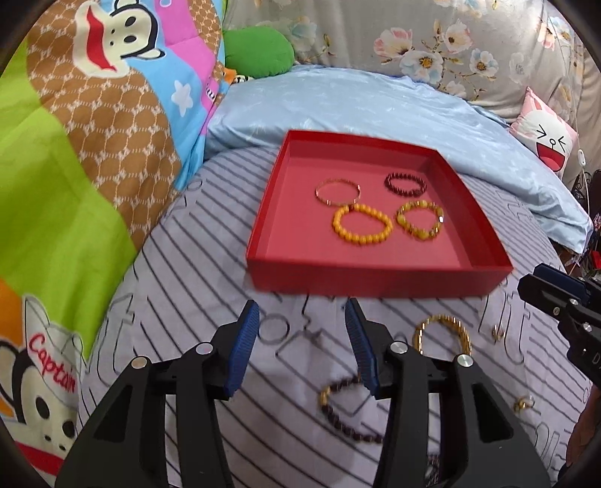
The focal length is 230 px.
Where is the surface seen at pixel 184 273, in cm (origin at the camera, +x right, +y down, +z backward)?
(-11.3, 2.8, -20.4)

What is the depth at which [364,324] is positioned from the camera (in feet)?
0.304

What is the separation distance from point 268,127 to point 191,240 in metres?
0.245

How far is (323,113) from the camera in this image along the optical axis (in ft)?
1.319

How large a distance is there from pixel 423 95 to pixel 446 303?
93.3 cm

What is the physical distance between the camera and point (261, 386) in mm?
143

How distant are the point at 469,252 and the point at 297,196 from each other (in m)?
0.225

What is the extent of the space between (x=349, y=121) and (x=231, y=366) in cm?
43.1

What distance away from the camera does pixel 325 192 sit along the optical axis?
29.0 cm

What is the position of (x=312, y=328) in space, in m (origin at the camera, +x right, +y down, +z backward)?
(0.010, 0.067, -0.176)

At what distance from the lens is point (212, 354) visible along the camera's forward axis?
0.072 m

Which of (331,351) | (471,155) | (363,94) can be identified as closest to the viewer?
(331,351)

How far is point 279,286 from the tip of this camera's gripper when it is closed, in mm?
55

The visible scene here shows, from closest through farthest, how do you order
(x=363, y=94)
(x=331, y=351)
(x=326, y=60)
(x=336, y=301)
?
1. (x=331, y=351)
2. (x=336, y=301)
3. (x=363, y=94)
4. (x=326, y=60)

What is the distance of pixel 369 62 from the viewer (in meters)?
0.803

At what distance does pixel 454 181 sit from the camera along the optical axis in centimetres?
25.9

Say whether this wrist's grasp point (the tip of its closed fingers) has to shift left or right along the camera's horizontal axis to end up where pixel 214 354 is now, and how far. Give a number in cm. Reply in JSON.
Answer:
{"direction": "left", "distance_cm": 3.1}

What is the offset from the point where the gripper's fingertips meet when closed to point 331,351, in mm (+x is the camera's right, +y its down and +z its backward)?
(24, 47, -32)

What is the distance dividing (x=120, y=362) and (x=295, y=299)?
0.568ft

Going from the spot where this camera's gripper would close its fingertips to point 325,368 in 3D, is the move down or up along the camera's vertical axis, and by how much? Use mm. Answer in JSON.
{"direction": "down", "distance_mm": 58}

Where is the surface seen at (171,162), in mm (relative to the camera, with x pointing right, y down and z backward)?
(-182, -116, -278)

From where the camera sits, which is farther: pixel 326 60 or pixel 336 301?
pixel 326 60

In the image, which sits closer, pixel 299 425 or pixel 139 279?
pixel 299 425

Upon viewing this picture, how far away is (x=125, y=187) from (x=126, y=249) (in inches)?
2.75

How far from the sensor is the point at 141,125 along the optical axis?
211 millimetres

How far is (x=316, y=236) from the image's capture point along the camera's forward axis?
0.782 feet

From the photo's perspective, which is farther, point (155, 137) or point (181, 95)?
point (181, 95)
